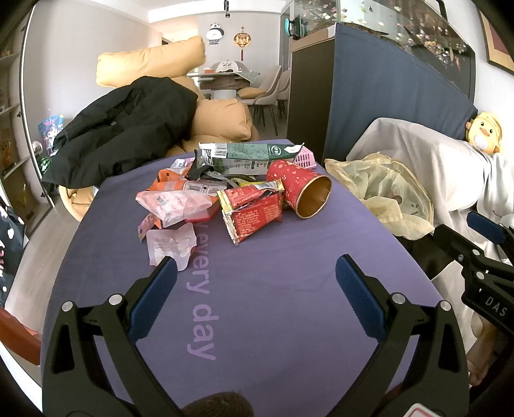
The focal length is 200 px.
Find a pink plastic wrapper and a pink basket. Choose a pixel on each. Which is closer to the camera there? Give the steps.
Pink plastic wrapper: pixel (173, 203), depth ≈ 22.3 cm
Pink basket: pixel (305, 157), depth ≈ 38.5 cm
Compare the depths: 22.3 < 38.5
Answer: pink plastic wrapper
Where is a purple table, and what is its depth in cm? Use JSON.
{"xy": [273, 320], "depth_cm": 16.6}
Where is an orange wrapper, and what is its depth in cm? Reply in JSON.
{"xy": [171, 182], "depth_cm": 28.3}
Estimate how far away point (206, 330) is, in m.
0.16
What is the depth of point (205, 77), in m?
2.32
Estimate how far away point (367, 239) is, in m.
0.24
